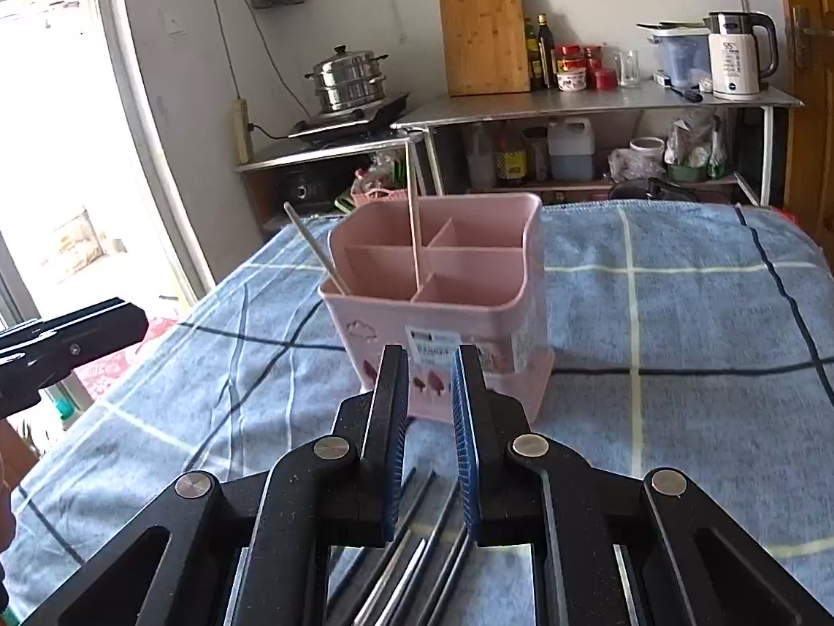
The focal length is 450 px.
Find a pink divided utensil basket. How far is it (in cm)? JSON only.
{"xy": [483, 279], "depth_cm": 29.8}
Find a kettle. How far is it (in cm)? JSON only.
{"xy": [735, 55], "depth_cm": 87.6}
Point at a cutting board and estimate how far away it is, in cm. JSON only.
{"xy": [483, 31], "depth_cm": 145.3}
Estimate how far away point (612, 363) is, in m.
0.328
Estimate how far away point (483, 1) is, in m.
1.409
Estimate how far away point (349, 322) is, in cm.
31.4
